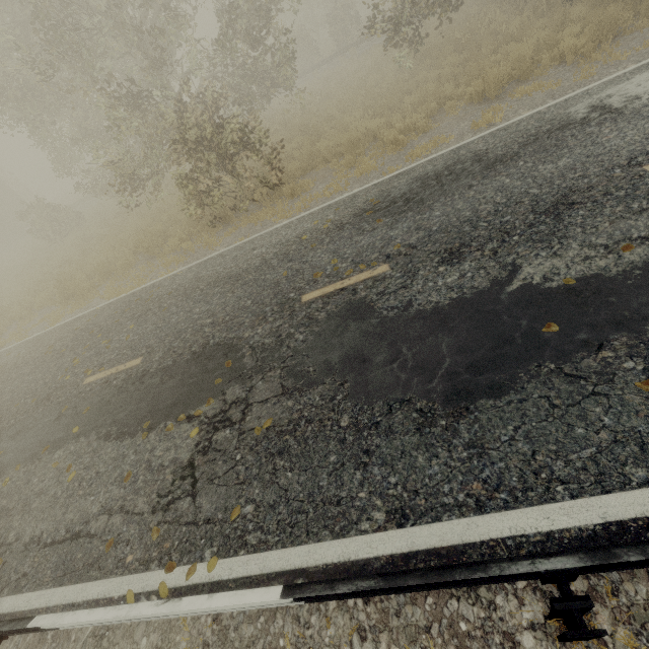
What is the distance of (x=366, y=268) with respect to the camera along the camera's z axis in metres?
5.41

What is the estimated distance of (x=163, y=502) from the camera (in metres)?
4.02

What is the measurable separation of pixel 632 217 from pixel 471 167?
10.1 feet

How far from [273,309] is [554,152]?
5439mm

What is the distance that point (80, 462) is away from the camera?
5.13 meters

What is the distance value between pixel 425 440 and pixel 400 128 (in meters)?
9.36

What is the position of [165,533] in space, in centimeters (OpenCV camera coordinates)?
(-183, 241, 374)

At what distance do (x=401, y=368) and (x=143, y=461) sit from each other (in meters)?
3.82

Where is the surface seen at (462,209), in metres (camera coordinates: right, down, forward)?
(2.31, -1.92, 5.41)

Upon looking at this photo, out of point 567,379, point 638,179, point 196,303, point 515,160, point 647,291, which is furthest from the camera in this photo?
point 196,303

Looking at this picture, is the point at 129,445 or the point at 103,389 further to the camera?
the point at 103,389

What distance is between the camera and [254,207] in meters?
10.8

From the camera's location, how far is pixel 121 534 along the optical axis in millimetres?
3977

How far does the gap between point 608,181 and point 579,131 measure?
1833 millimetres

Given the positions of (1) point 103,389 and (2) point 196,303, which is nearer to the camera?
(1) point 103,389

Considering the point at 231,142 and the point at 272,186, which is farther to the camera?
the point at 272,186

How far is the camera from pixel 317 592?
212 centimetres

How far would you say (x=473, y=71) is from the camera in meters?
9.59

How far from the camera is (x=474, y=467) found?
9.54ft

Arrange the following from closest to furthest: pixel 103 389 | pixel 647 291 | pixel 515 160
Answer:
pixel 647 291 < pixel 515 160 < pixel 103 389

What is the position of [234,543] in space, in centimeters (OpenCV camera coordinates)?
(-93, 226, 336)

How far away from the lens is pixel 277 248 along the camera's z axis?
291 inches

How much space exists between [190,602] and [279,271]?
17.1ft
